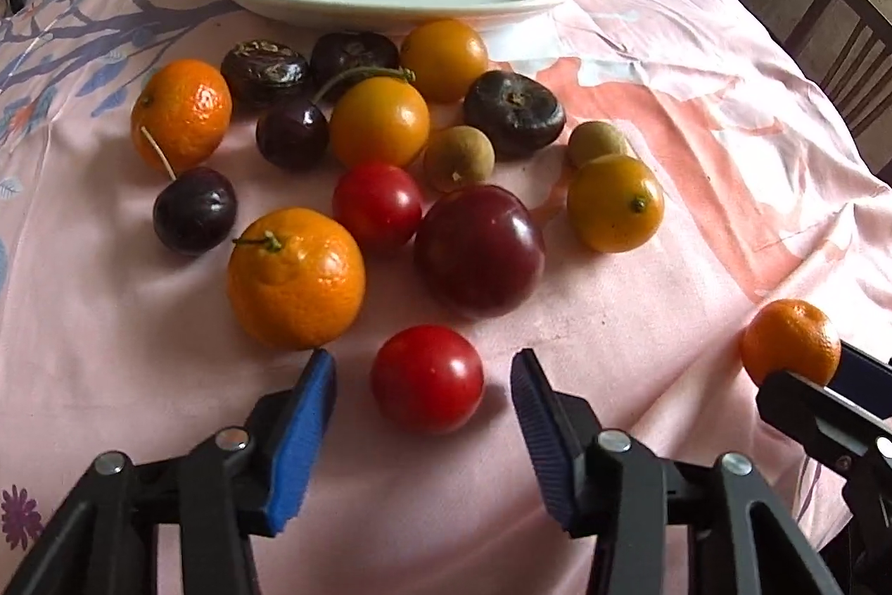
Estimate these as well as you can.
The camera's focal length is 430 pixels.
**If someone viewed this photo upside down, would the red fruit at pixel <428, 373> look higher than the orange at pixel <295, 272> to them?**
yes

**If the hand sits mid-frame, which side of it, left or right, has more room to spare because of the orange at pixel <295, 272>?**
right

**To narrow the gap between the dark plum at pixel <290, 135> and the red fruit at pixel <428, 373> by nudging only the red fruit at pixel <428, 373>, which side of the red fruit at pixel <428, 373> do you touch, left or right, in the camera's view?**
right

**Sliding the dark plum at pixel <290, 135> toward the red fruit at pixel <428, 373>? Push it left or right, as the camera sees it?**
right

